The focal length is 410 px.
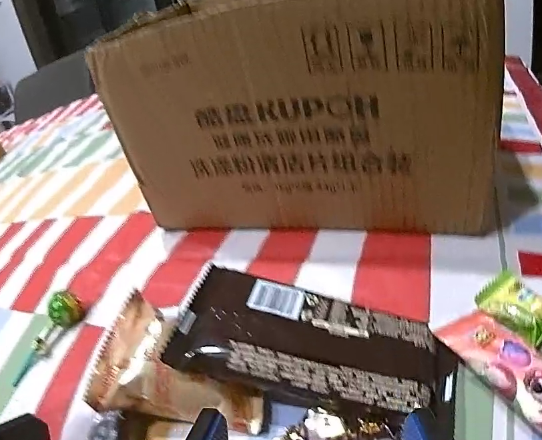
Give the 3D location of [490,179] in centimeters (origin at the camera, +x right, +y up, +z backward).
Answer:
(11.9, 2.7, -20.3)

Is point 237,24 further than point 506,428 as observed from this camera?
Yes

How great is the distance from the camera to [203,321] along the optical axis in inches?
6.93

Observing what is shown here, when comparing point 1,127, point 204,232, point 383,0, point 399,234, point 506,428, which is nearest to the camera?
point 506,428

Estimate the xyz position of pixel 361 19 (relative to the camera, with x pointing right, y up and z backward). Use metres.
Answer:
(0.038, 0.094, -0.170)

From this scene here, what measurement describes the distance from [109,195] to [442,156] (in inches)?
12.42

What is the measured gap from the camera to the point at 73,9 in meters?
1.674

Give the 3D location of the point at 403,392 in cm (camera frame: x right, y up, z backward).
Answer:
(5.2, -6.7, -14.6)

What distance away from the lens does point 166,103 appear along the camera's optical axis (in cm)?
23.2

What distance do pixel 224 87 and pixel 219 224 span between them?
0.105m

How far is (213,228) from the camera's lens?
11.72 inches

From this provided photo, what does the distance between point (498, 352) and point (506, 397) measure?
21 millimetres

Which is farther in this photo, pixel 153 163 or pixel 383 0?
pixel 153 163

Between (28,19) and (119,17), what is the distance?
0.544 m

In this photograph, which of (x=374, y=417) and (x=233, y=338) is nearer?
(x=374, y=417)

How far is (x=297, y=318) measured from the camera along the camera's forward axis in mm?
177

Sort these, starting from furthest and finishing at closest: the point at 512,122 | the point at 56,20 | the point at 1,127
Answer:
1. the point at 1,127
2. the point at 56,20
3. the point at 512,122

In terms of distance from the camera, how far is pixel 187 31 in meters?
0.198

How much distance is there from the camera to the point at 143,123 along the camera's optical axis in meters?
0.247

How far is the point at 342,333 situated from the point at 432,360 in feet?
0.137

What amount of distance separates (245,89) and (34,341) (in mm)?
204

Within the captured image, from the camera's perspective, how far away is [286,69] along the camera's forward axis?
0.199 metres

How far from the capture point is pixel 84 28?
173.5 cm
